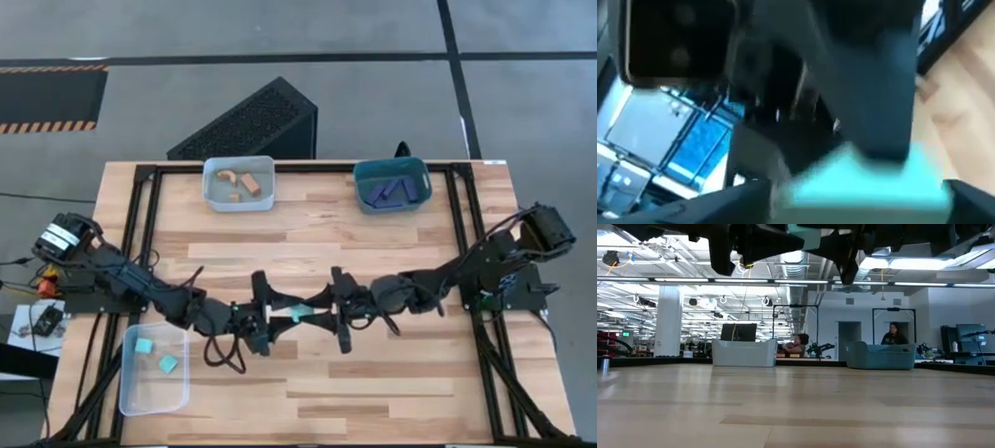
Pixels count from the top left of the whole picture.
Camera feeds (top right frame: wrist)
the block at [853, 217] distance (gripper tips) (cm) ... 2
